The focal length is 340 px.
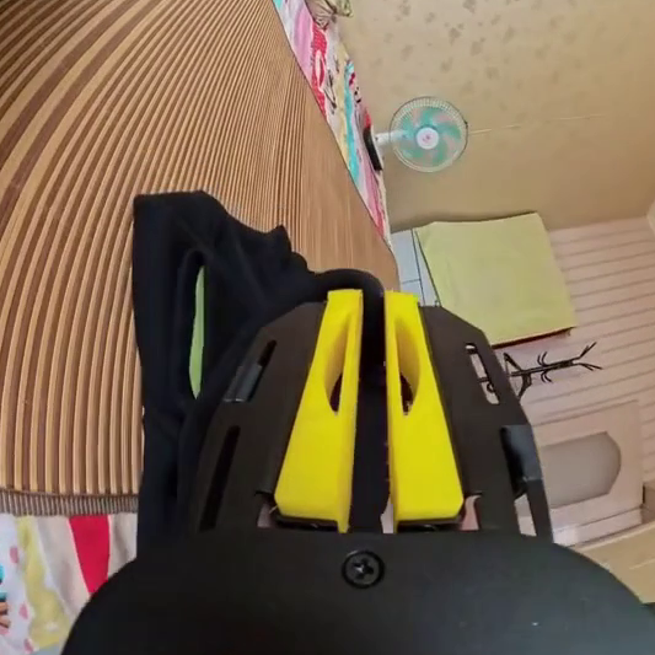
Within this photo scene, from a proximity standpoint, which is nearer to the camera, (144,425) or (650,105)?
(144,425)

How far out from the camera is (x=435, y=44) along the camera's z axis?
4.236ft

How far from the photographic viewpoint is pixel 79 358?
0.648 ft

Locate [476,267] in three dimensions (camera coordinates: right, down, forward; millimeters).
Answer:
(1169, -470, 2536)

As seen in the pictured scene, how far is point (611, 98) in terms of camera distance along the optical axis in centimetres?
135.8

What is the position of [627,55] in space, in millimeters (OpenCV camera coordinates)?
(1639, -1526, 1059)

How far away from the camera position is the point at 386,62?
4.614ft

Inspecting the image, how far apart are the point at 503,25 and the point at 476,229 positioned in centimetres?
165.1

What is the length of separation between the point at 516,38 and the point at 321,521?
6.827 ft

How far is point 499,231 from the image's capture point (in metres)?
2.536

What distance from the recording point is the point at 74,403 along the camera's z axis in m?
0.187

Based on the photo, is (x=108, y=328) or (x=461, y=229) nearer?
(x=108, y=328)

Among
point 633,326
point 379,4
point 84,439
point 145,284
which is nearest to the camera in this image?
point 84,439

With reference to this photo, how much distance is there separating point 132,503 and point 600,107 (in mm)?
2667

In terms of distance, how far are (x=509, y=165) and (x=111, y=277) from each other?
2.544 m

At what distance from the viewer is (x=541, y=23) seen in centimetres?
107.0

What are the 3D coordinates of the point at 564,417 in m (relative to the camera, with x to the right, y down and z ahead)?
(1.831, 0.747, 2.264)

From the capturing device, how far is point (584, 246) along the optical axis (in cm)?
249.2

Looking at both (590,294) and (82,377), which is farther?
(590,294)

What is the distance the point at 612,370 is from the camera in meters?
2.190

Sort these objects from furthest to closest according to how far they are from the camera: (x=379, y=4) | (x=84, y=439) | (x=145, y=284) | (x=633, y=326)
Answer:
1. (x=633, y=326)
2. (x=379, y=4)
3. (x=145, y=284)
4. (x=84, y=439)

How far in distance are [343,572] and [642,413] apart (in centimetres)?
325.6

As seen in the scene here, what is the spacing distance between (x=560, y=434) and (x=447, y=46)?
9.033ft
